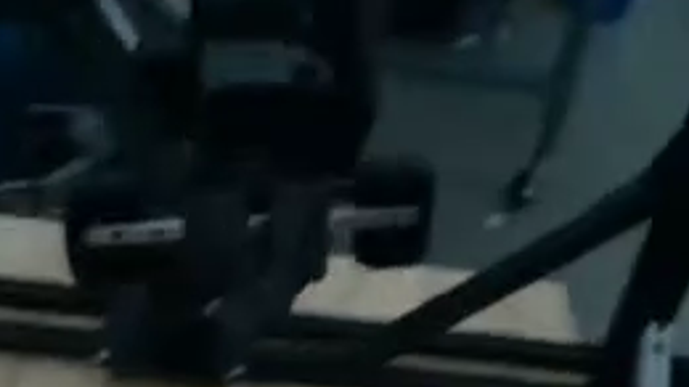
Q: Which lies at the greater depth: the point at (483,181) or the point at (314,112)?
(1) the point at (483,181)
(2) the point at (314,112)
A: 1
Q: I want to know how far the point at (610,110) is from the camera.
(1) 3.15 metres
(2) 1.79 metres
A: 1
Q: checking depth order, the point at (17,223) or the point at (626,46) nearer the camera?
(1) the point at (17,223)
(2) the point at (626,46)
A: 1
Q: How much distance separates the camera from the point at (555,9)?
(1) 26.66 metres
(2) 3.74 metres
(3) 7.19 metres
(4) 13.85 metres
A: 2
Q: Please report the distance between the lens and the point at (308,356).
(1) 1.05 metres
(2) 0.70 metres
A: 2
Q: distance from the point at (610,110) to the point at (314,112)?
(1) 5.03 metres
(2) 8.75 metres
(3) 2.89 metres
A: 3
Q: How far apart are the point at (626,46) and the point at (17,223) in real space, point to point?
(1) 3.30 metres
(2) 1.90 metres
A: 1
